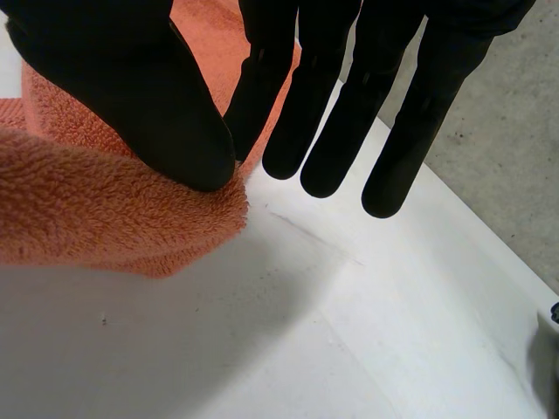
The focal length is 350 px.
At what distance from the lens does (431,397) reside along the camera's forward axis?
19.3 centimetres

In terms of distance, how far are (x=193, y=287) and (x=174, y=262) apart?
18mm

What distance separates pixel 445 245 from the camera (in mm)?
384

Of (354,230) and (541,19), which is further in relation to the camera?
(541,19)

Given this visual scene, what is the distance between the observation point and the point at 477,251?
44.4 cm

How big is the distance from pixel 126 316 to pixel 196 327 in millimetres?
27

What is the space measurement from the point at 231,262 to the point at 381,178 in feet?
0.286

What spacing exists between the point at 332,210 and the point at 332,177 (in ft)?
0.473

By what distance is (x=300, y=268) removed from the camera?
0.664ft

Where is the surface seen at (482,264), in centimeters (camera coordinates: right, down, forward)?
(25.1, 7.1, 41.7)

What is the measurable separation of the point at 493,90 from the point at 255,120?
59.7 centimetres

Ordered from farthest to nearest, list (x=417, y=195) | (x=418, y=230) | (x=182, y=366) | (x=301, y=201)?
1. (x=417, y=195)
2. (x=418, y=230)
3. (x=301, y=201)
4. (x=182, y=366)

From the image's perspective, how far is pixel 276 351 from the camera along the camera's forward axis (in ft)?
0.501

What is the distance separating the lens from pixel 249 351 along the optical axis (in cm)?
14.5

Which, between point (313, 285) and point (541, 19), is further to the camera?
point (541, 19)

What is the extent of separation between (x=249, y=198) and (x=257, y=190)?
0.014m

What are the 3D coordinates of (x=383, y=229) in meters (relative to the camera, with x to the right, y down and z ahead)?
(0.097, 0.020, 0.311)

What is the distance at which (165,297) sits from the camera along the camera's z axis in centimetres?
13.9

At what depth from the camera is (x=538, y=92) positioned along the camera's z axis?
1.774 feet

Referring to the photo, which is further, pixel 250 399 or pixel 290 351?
pixel 290 351

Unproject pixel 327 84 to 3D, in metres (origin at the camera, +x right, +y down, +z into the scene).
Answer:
(0.020, -0.047, 0.132)

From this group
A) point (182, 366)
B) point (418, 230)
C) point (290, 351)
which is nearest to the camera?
point (182, 366)

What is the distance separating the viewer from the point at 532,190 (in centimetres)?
56.5
